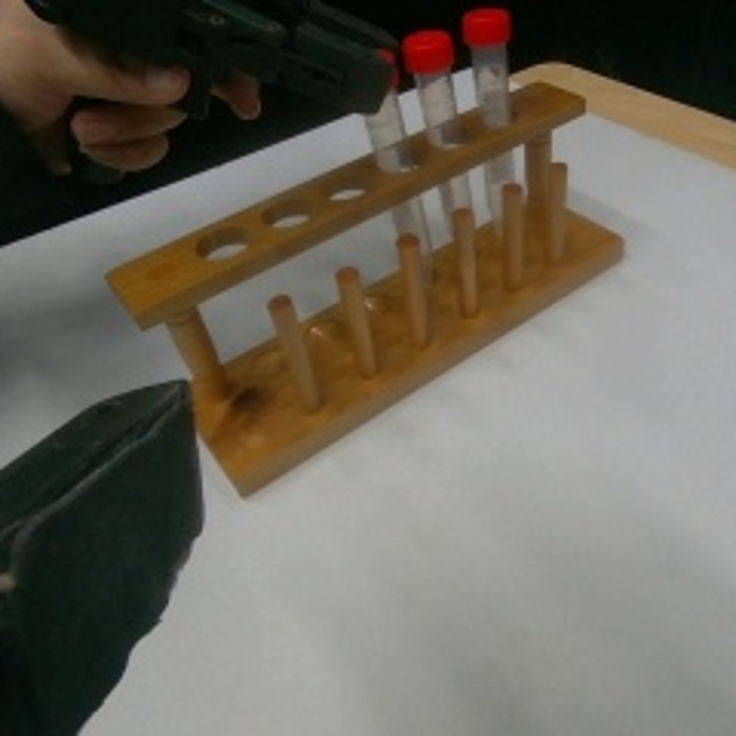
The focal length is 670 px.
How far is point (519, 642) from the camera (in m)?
0.229
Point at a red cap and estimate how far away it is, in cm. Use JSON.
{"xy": [427, 47], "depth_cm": 28.0}
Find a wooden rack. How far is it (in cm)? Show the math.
Position in the image: (286, 397)
Edges: (334, 172), (450, 364)
Size in pixels = sqrt((450 - 334)^2 + (364 - 172)^2) = 224 px
Physical size: about 10.2 cm
Distance from the camera = focal length * physical size / size in pixels = 670 * 10.2 / 224 = 30.5 cm
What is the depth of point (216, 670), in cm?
23.1
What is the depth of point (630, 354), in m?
0.326
